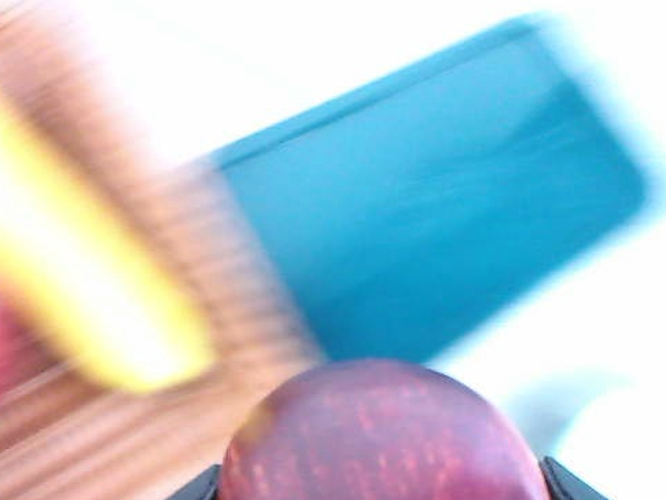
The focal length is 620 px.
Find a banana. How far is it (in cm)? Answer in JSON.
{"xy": [24, 212], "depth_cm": 26.8}
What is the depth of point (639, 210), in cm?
40.6
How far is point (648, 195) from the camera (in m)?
0.41
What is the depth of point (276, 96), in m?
0.37
